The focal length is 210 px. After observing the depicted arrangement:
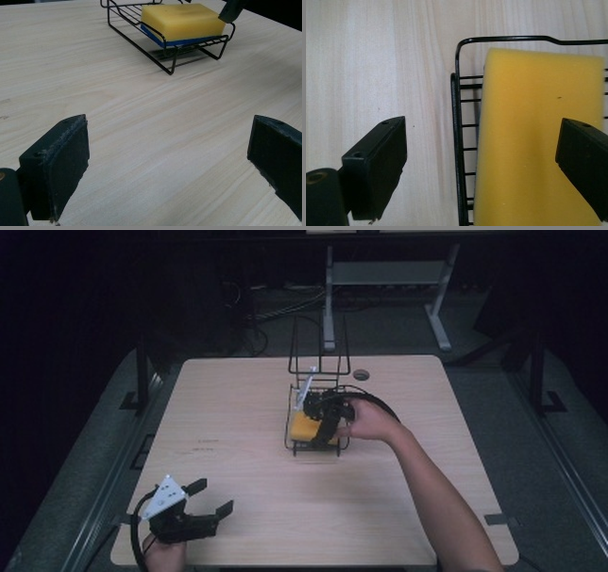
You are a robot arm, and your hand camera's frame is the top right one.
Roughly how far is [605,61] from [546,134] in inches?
5.05

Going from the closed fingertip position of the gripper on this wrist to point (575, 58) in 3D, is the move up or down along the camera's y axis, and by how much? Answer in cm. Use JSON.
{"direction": "up", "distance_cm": 3.8}

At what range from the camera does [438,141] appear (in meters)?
0.185

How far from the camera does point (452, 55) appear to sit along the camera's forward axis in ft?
0.622

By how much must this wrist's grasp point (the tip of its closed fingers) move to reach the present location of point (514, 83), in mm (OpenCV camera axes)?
(22, -24, 6)

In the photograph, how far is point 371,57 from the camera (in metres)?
0.190

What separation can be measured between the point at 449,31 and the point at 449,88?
53mm

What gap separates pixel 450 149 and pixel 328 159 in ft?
0.359

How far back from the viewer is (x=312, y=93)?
0.619 ft

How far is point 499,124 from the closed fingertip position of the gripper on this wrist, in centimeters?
1.4

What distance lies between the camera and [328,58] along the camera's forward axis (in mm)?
191

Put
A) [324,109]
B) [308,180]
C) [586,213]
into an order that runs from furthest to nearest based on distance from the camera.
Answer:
[324,109] > [586,213] > [308,180]

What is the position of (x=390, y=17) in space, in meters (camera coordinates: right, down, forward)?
(-0.062, -0.090, 0.192)

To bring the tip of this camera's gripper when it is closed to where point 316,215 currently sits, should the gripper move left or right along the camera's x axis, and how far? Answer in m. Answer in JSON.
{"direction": "left", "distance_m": 0.045}

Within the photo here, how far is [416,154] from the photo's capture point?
7.25 inches

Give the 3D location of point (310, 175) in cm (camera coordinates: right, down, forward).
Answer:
(-4.5, 1.9, 6.4)

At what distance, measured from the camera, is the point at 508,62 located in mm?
118

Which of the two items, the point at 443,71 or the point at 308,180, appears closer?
the point at 308,180

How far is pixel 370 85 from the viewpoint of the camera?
189 millimetres

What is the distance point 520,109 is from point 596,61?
0.053 m

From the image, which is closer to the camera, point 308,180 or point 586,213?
point 308,180

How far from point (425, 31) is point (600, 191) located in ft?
0.588

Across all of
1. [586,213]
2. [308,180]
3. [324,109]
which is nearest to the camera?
[308,180]

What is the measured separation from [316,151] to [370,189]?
15.6 cm

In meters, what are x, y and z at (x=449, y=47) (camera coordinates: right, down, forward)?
(-0.006, -0.061, 0.190)

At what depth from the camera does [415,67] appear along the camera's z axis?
18.9 cm

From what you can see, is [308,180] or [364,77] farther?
[364,77]
